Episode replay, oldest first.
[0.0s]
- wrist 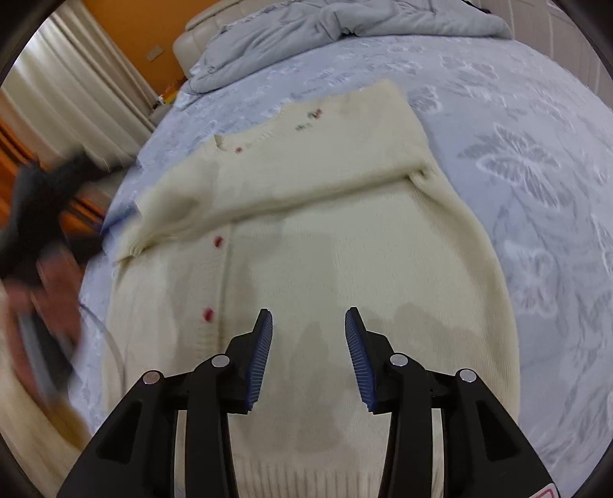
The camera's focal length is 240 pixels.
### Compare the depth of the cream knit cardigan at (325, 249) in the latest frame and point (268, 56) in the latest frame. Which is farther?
Point (268, 56) in the latest frame

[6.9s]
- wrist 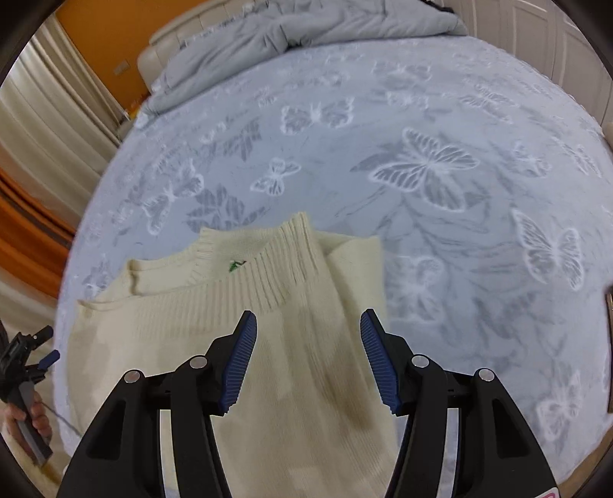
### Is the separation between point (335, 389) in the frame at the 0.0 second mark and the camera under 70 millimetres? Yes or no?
No

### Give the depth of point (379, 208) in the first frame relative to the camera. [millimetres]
203 millimetres

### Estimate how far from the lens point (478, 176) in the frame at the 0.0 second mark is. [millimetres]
179 millimetres

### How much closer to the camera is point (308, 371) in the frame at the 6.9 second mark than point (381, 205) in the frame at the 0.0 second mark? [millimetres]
50 millimetres

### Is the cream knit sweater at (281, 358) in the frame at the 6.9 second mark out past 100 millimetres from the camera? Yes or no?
Yes

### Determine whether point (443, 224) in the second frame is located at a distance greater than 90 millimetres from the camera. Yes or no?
Yes

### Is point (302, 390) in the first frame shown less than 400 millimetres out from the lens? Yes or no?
Yes

